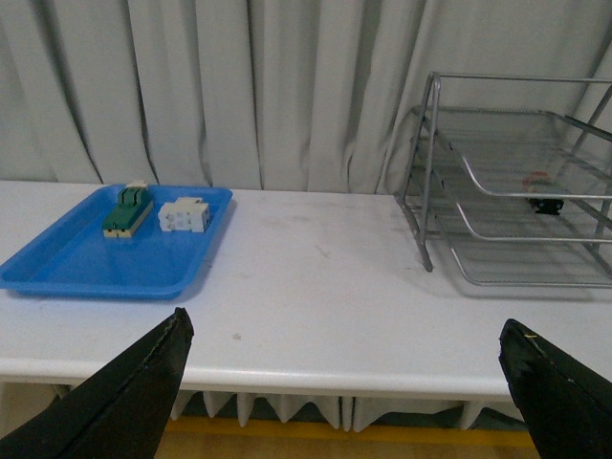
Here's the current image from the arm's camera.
Q1. Turning the picture 90 degrees anticlockwise into portrait, which half would hold the white blocky component at pixel (187, 214), the bottom or top?
1: bottom
2: top
A1. 1

Q2. Swinging the camera to the left, is the white blocky component at pixel (187, 214) lost from view later or earlier than the middle of the current shot?
1: earlier
2: later
A2. 2

Q3. In a selfie-style mirrored version of this photo, is the rack at pixel (528, 172) on the left side?
1: yes
2: no
A3. 1

